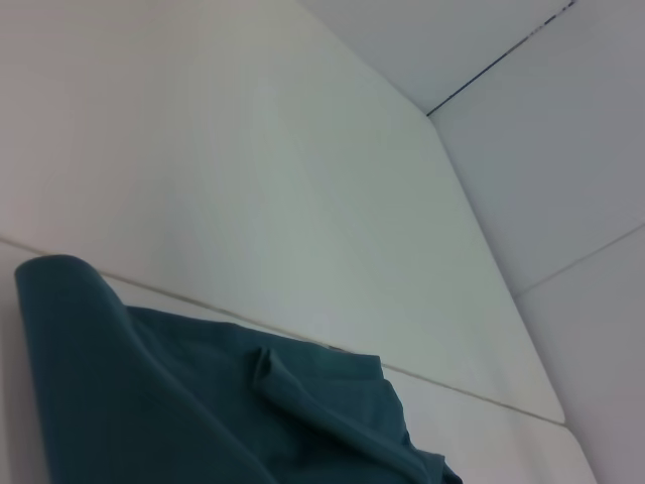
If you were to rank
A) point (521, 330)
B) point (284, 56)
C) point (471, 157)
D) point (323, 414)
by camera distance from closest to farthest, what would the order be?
point (323, 414)
point (284, 56)
point (521, 330)
point (471, 157)

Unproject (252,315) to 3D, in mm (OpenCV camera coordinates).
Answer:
(-43, 46, 411)

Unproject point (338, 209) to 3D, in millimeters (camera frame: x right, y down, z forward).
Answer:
(22, -37, 604)

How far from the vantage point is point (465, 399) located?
1.927 feet

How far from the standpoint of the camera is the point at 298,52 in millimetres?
758

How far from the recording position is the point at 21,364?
0.271m

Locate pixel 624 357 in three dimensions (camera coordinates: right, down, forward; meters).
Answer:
(0.384, 0.138, 0.773)

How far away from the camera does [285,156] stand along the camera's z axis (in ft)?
1.894

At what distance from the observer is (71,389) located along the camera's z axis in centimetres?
25.4

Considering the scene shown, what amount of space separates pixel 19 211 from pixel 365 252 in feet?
1.131

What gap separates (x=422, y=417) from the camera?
0.509m

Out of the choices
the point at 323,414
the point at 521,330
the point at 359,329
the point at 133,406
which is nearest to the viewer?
the point at 133,406

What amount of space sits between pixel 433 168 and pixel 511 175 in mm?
123

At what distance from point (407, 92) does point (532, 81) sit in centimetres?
19.5

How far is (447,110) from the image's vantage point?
106.2 cm

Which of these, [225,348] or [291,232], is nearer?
[225,348]

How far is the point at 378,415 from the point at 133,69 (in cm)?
31.2

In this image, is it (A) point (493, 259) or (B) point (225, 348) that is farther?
(A) point (493, 259)

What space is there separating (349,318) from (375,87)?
1.710ft

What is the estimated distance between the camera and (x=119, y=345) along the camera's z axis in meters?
0.265

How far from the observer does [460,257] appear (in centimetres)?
80.6

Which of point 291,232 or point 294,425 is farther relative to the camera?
point 291,232

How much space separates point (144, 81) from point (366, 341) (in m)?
0.269
